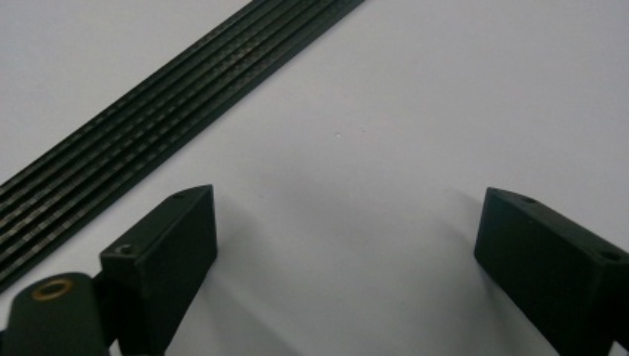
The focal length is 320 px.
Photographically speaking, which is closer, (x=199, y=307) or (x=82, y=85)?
(x=199, y=307)

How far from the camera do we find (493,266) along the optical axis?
0.283 ft

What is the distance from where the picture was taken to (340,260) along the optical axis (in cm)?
10.4

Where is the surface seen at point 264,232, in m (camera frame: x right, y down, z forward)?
(-0.016, 0.018, 0.107)

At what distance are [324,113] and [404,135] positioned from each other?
32 millimetres

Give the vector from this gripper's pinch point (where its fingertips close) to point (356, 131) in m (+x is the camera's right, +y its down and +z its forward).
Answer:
(0.008, -0.027, 0.012)

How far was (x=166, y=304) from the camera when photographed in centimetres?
6.7

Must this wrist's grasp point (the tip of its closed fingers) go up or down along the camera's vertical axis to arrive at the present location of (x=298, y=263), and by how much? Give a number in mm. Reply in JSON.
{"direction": "down", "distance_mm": 19}

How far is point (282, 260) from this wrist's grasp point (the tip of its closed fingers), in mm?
27

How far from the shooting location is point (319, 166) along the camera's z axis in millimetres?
117

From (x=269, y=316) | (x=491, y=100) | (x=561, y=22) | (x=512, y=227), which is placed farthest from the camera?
(x=561, y=22)

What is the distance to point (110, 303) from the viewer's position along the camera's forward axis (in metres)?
0.060

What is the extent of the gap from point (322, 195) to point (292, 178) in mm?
12

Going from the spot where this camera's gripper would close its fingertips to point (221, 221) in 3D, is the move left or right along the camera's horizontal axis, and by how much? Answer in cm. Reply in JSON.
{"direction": "left", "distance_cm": 4.0}

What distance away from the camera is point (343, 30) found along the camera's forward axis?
0.492 feet

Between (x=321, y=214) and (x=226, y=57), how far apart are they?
3.18 inches

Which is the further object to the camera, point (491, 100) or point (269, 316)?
point (491, 100)

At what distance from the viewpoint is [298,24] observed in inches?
5.79

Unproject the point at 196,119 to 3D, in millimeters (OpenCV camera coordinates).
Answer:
(-45, -23, 123)

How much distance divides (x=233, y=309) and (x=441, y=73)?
0.123 meters

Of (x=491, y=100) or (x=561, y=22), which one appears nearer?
(x=491, y=100)

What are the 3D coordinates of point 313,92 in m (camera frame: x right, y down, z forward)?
(0.000, -0.036, 0.133)

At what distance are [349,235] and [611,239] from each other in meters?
0.088

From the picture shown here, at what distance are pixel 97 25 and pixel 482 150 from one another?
7.05 inches

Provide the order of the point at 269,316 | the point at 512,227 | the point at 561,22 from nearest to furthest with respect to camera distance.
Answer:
1. the point at 512,227
2. the point at 269,316
3. the point at 561,22

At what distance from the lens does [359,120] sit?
4.98 inches

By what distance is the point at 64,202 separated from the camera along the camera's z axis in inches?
4.27
